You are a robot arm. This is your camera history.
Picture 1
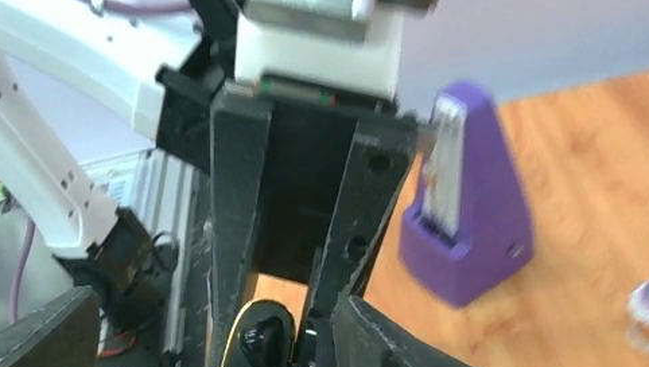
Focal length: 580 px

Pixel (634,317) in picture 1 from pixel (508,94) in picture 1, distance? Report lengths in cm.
Just about 42.4 cm.
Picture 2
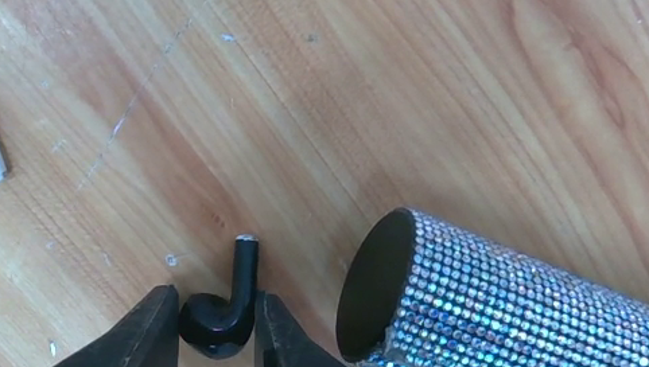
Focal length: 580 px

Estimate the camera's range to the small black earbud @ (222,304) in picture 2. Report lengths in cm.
Somewhere near 14.4 cm.
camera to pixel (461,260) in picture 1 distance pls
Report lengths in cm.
Pixel (461,260) in picture 1 sits about 53.3 cm away.
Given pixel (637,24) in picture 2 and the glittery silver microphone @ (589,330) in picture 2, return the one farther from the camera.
It would be pixel (637,24) in picture 2.
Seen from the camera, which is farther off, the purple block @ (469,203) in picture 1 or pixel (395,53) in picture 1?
Probably the purple block @ (469,203) in picture 1.
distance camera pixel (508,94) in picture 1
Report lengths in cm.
It's roughly 84.9 cm from the lens.
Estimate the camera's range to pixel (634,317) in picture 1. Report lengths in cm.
Depth: 49.2 cm.
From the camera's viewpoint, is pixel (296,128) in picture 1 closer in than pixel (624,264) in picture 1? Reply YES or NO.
YES
